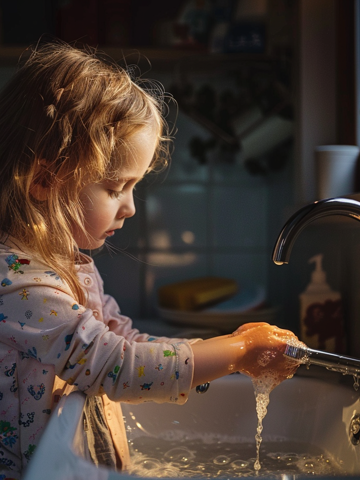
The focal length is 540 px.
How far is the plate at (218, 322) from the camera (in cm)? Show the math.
Edges: (161, 318), (277, 317)
Actual size: about 28.7 cm
Size in pixels = sqrt((277 - 161)^2 + (318 - 317)^2) = 116 px
Depth = focal length * actual size / size in pixels = 540 * 28.7 / 116 = 133.6 cm
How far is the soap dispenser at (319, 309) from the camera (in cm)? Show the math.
Edges: (319, 254), (323, 350)
Actual size: about 18.6 cm
Size in pixels = sqrt((323 - 319)^2 + (350 - 254)^2) = 96 px
Depth = focal length * actual size / size in pixels = 540 * 18.6 / 96 = 104.6 cm
